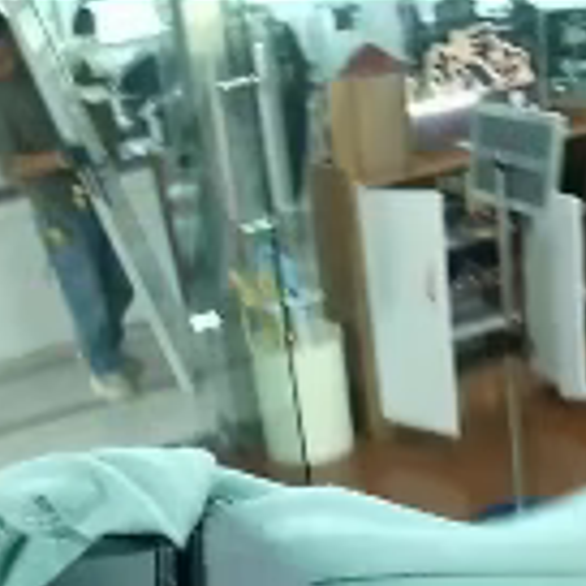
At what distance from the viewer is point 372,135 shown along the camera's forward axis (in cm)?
297.3

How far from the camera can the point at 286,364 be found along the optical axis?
119.48 inches

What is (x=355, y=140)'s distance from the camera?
297.2 centimetres

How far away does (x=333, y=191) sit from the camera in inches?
120.44

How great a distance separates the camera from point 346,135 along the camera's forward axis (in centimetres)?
296.6

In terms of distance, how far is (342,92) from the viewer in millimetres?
2933

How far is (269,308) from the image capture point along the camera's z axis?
3.06m
